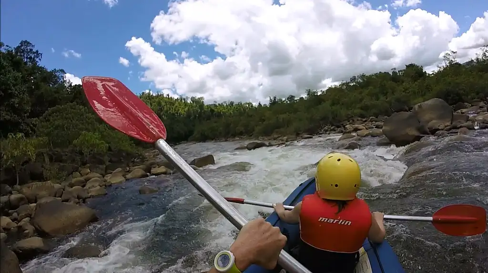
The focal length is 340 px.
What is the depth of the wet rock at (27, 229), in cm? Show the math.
Endpoints: (18, 229), (35, 229)
Physical size ≈ 25.6 cm
Apparent size = 35 - 18 = 17 px
Depth = focal length * physical size / apparent size = 340 * 25.6 / 17 = 512.0 cm
